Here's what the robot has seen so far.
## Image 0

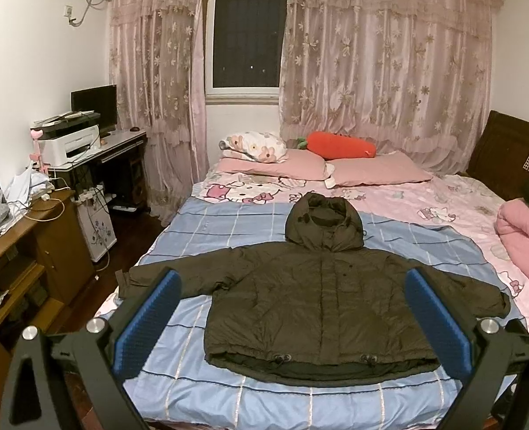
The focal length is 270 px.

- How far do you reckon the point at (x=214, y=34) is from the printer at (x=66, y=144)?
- 1.35 meters
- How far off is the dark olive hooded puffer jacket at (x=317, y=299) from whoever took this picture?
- 0.76 meters
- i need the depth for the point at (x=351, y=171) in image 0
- 1.59 meters
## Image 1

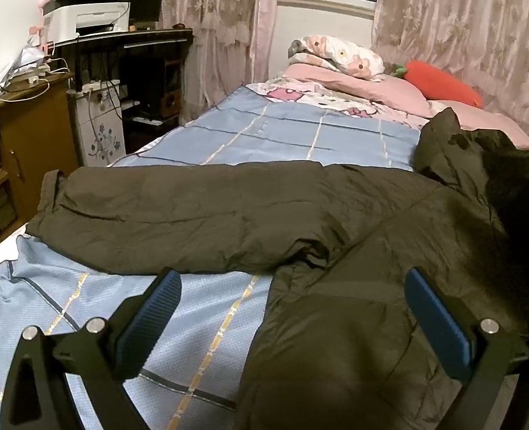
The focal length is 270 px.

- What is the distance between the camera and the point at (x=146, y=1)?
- 1.21 meters
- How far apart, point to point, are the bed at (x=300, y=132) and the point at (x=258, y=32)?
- 1.11 meters
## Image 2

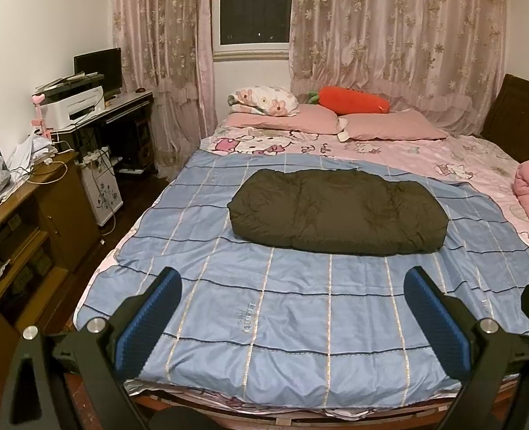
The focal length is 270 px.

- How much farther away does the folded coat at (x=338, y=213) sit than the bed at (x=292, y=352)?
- 0.22 meters
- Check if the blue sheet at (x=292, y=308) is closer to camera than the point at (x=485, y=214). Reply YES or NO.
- YES
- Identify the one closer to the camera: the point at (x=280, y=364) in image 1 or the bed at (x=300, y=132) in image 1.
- the point at (x=280, y=364) in image 1
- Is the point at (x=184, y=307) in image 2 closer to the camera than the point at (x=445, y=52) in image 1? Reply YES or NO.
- YES
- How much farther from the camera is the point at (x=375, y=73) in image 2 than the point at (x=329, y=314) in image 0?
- 0.84 meters
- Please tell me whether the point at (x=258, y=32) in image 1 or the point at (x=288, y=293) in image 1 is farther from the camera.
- the point at (x=258, y=32) in image 1
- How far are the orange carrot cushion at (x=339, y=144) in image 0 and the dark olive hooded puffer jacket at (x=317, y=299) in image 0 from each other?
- 1.30 meters
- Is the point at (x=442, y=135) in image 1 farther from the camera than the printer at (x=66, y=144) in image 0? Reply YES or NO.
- NO
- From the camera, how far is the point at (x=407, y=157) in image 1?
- 0.54 meters
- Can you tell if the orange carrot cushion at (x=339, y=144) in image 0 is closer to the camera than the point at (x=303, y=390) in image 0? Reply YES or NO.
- NO
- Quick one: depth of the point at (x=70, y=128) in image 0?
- 1.27 meters
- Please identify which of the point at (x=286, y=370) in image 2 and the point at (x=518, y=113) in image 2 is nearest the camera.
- the point at (x=286, y=370) in image 2
